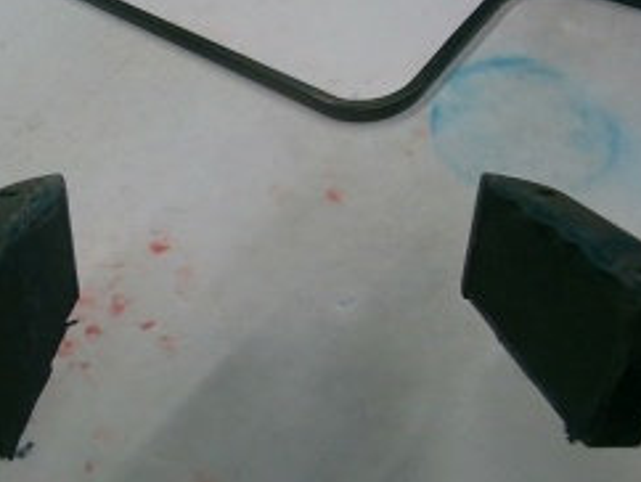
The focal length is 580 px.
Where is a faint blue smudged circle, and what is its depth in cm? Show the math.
Pixel: (520, 125)
Opposite edges: (430, 116), (617, 127)
Span in pixels = √((617 − 430)² + (127 − 116)²) = 187 px
Real span ≈ 4.6 cm
Distance from the camera = focal length × real span / span in pixels = 580 × 4.6 / 187 = 14.3 cm
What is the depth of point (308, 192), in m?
0.15
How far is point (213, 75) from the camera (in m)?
0.17
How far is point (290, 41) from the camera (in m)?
0.17
